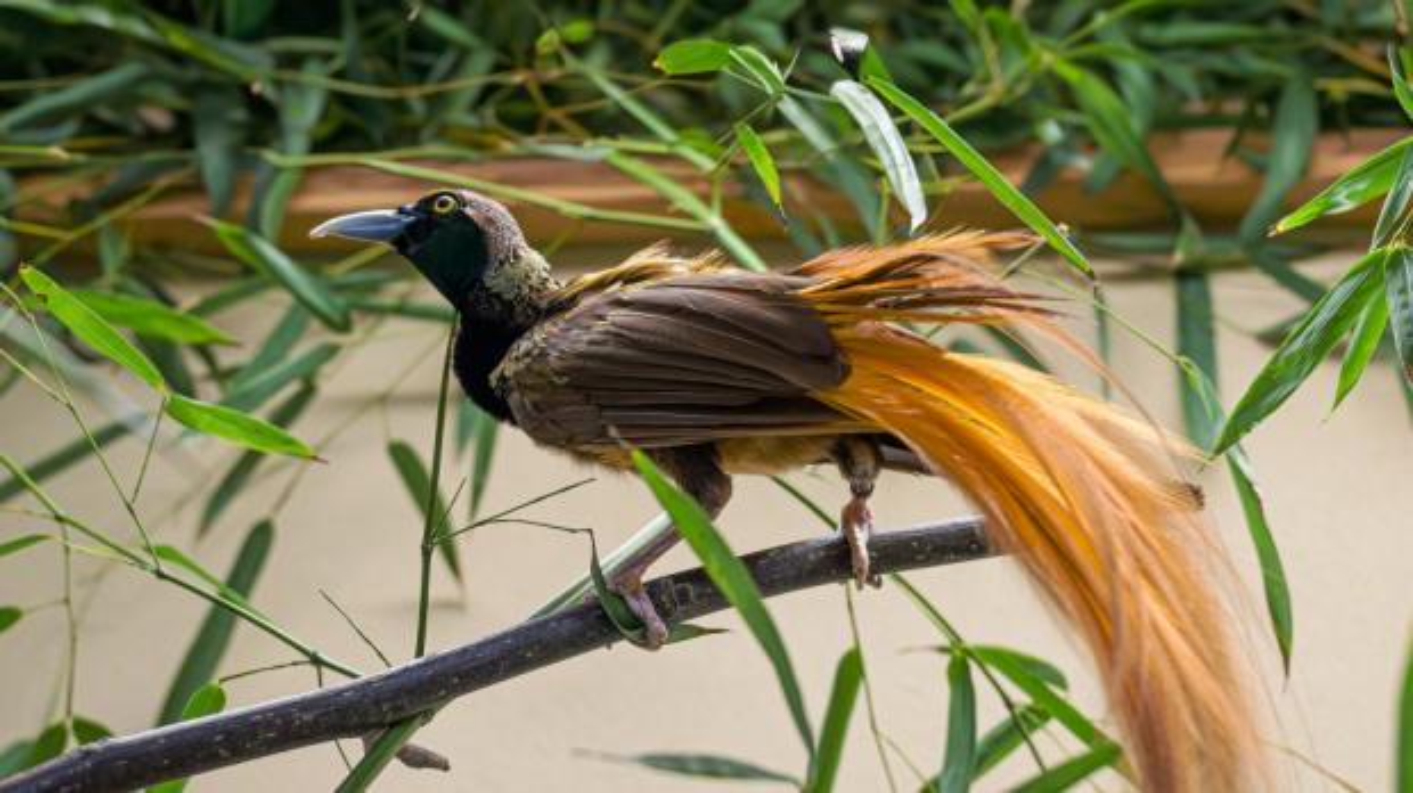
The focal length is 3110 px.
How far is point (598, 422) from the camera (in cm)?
152.0
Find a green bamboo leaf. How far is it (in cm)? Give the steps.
Pixel: (730, 584)
Endpoints: (636, 450), (812, 757)
Span in pixels = √((812 - 636)² + (757 - 450)²) = 354 px
Real span ≈ 15.5 cm
Depth = focal length · real span / span in pixels = 3110 · 15.5 / 354 = 136.2 cm
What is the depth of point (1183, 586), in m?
1.453
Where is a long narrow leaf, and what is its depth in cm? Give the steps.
Pixel: (1252, 522)
Endpoints: (1188, 363), (1288, 671)
Span in pixels = √((1288 - 1188)² + (671 - 363)²) = 324 px
Real span ≈ 17.1 cm
Depth = focal length · real span / span in pixels = 3110 · 17.1 / 324 = 164.1 cm
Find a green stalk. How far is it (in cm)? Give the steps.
Pixel: (434, 502)
Endpoints: (418, 657), (454, 324)
Span in pixels = √((454 - 418)² + (657 - 324)²) = 335 px
Real span ≈ 16.4 cm
Depth = focal length · real span / span in pixels = 3110 · 16.4 / 335 = 152.3 cm
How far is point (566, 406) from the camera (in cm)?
153.0
